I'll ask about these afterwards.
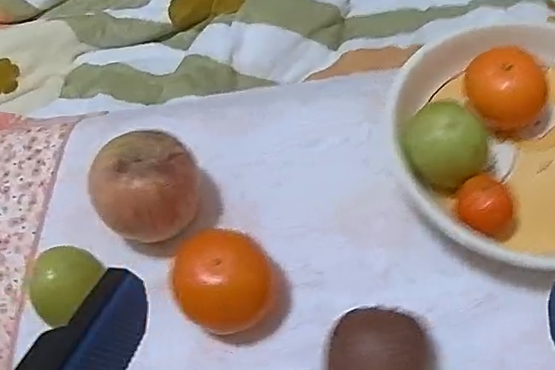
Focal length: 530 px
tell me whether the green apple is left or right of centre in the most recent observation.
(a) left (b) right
b

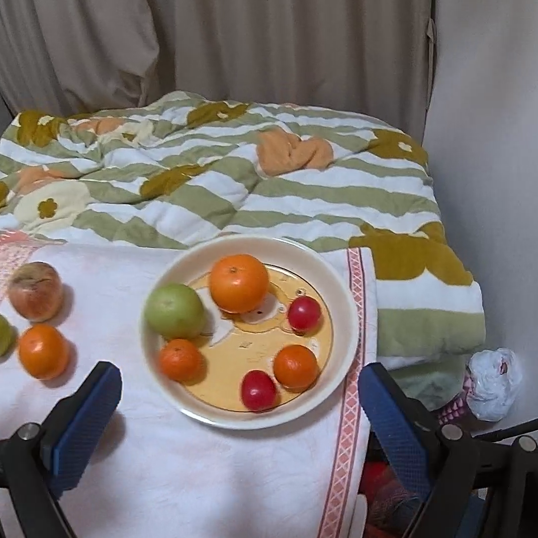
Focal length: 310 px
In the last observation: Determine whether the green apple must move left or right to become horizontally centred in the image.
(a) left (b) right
b

